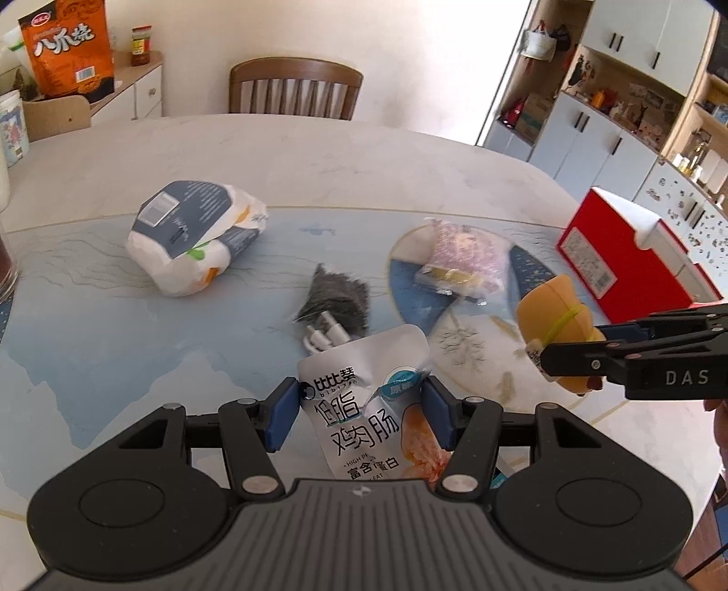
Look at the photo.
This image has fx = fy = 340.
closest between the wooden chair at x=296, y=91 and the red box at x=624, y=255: the red box
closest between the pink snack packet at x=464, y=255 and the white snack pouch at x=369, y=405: the white snack pouch
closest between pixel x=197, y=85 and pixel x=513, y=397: pixel x=513, y=397
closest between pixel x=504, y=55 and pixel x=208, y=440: pixel x=208, y=440
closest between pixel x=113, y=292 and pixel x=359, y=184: pixel x=113, y=292
